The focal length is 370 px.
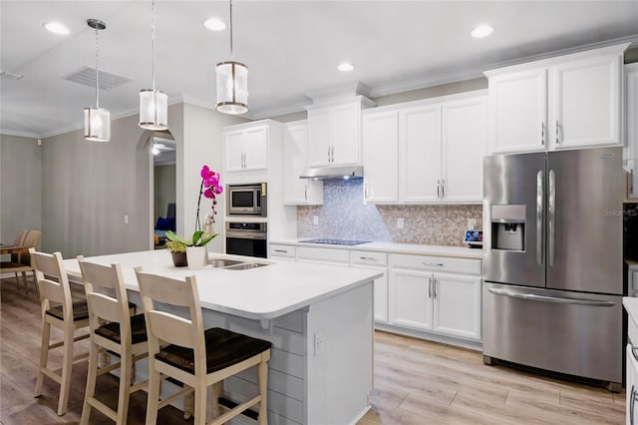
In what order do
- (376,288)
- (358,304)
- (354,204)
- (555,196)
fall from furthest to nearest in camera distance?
(354,204) → (376,288) → (555,196) → (358,304)

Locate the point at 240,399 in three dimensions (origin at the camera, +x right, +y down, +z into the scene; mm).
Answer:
(-431, 1030, 2053)

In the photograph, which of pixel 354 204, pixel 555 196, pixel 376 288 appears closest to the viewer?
pixel 555 196

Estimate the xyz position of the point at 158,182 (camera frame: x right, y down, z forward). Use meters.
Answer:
(-4.97, -0.94, 11.50)

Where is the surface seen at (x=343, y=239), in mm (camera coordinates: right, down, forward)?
(296, 332, 4516)

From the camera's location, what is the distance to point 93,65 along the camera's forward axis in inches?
144

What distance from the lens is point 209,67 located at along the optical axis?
12.1 ft

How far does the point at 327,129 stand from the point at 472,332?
258 cm

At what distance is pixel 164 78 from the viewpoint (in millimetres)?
3984

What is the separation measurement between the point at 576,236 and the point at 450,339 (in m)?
1.39

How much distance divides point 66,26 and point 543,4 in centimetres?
347

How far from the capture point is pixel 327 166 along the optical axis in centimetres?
431

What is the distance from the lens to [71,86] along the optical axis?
434cm

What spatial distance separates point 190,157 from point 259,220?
1177 mm

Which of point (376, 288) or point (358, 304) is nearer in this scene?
point (358, 304)

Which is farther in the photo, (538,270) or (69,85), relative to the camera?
(69,85)

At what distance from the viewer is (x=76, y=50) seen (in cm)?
330

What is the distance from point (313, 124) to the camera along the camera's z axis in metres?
4.41

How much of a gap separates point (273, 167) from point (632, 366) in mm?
3845

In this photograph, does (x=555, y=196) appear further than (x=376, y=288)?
No

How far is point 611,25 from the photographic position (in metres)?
2.76

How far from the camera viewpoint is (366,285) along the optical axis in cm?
228

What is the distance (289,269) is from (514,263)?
1.80m
